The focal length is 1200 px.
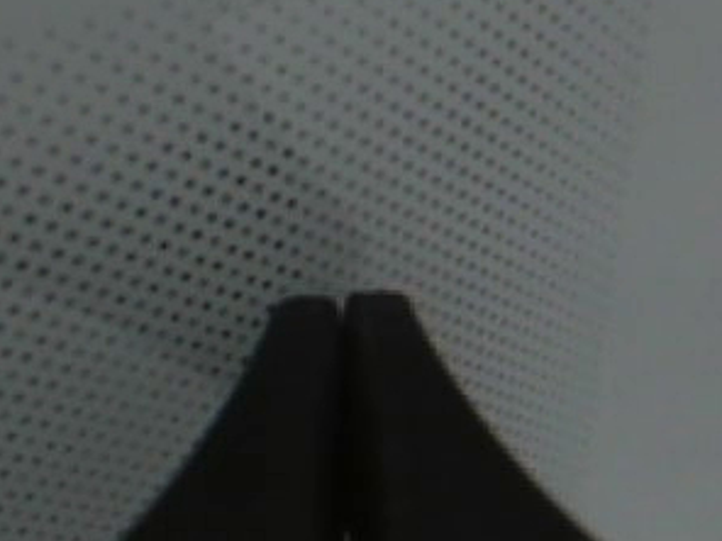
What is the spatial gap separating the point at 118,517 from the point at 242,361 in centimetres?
2.1

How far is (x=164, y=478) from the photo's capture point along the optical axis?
13.2cm

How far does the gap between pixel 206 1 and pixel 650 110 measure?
6.1 centimetres

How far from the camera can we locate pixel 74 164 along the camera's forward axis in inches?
4.22

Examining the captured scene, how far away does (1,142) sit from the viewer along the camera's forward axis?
102 mm

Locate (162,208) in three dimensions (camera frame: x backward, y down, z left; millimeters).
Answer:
(-114, -6, 19)

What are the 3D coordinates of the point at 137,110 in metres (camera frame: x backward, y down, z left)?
(-0.107, -0.014, 0.020)

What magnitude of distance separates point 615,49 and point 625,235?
0.03 metres

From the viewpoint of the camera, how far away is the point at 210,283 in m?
0.12

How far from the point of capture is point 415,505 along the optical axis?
3.28 inches

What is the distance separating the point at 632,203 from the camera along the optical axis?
0.491ft

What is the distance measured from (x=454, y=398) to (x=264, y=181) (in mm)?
33

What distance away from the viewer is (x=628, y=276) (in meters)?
0.16

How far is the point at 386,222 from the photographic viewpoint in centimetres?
13.0

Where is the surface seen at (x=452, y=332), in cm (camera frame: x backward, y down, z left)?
(-14.6, 0.7, -1.1)

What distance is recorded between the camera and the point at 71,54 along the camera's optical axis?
10.1cm

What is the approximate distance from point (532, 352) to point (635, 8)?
1.87 inches
